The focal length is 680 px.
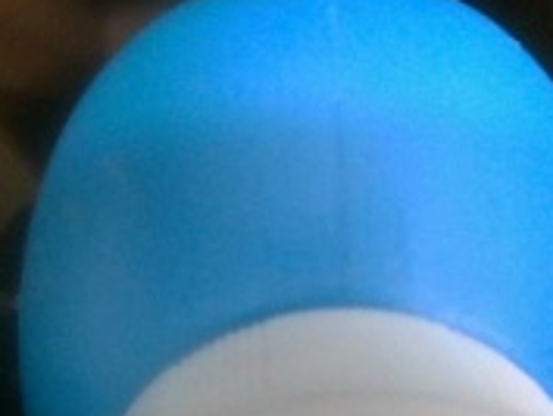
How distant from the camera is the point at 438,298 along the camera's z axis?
0.223 feet

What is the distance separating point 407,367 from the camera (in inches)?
2.26

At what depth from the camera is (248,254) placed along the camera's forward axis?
0.07 metres

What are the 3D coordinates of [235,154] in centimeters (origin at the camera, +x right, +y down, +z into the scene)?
(-0.4, -0.5, 6.8)

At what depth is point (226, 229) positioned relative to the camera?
6.6 centimetres

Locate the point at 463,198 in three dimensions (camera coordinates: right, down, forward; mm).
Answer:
(19, -1, 71)

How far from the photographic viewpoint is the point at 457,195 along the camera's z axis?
7.1cm

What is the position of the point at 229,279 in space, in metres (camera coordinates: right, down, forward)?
(-0.005, 0.007, 0.066)

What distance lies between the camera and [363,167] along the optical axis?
68mm

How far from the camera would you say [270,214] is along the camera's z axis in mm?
67

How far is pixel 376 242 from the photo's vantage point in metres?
0.07

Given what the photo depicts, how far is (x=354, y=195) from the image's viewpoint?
0.07m
